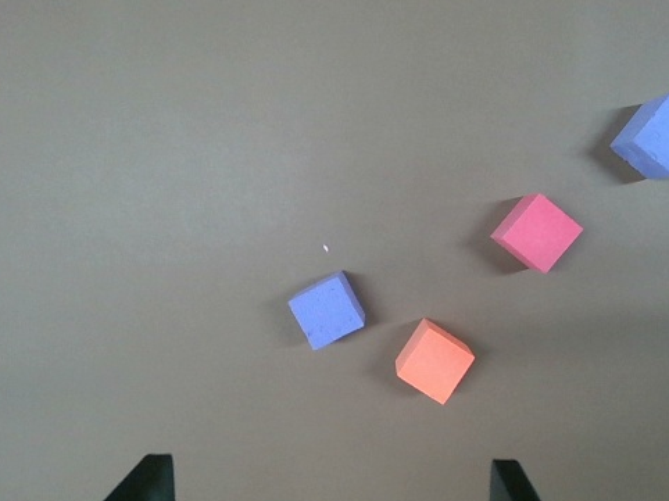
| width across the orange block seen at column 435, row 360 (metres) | 0.07 |
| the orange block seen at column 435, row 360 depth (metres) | 0.57 |
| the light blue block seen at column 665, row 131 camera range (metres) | 0.54 |
